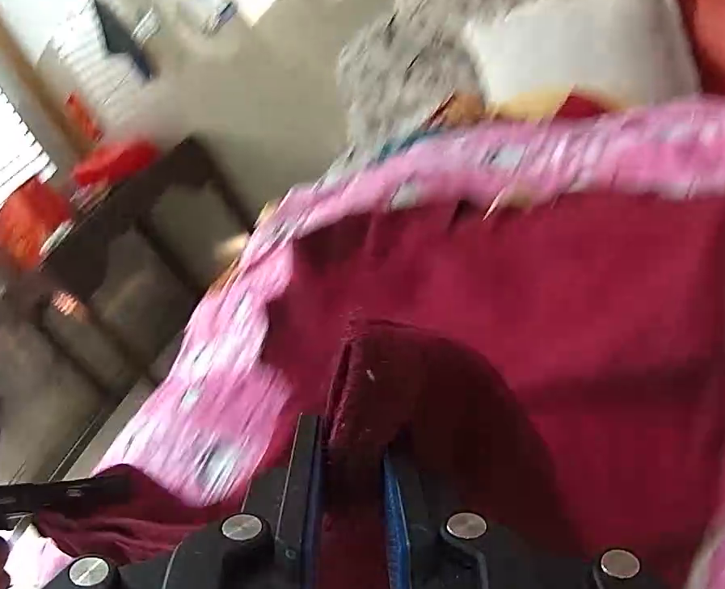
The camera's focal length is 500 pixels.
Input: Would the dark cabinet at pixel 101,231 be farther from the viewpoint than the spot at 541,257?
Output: Yes
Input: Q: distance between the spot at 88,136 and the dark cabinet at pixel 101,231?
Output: 100.1cm
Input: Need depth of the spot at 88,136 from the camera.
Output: 225.1cm
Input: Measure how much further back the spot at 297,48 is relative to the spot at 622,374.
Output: 121.7cm
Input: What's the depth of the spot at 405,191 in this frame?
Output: 53.7cm
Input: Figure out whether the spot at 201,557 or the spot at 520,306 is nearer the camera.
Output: The spot at 201,557
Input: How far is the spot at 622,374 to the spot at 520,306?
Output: 9.6cm
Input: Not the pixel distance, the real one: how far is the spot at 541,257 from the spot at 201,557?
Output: 30.0cm
